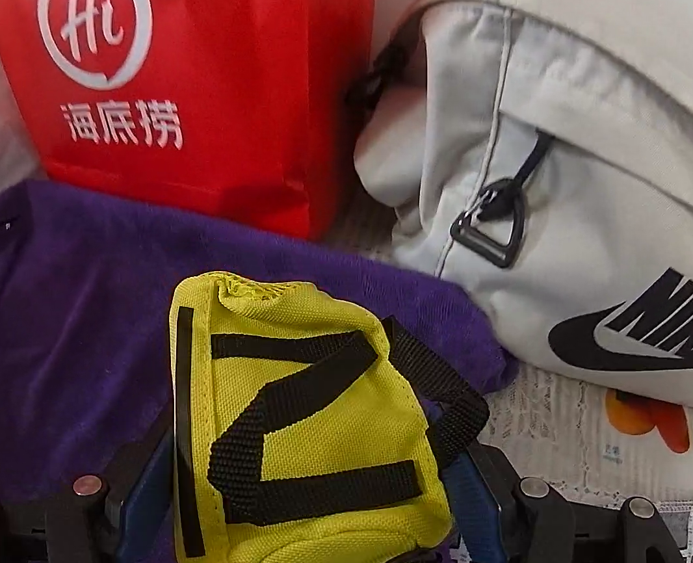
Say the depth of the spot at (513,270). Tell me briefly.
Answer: The distance from the camera to the spot at (513,270) is 17.1 cm.
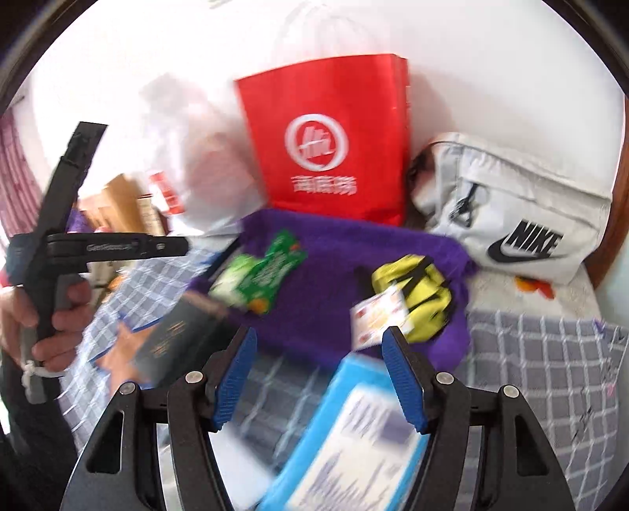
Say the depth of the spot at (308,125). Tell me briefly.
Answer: The distance from the camera to the spot at (308,125) is 28.2 cm.
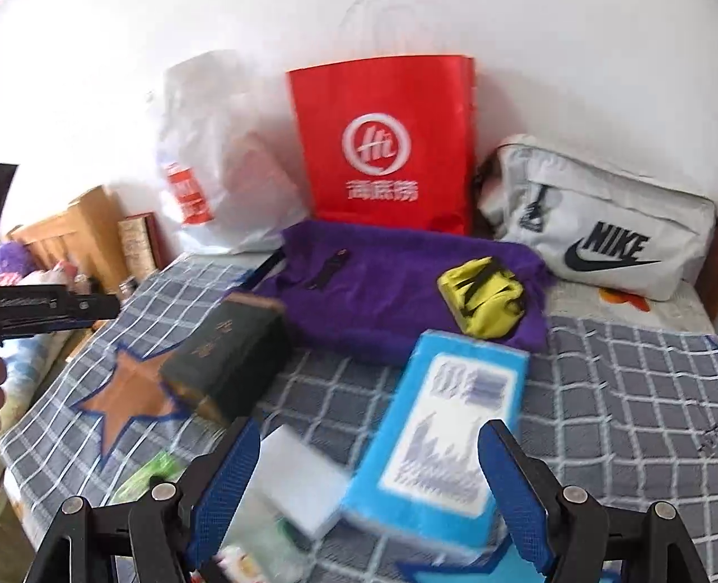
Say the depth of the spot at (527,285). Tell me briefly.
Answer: The distance from the camera to the spot at (527,285) is 35.5 cm.
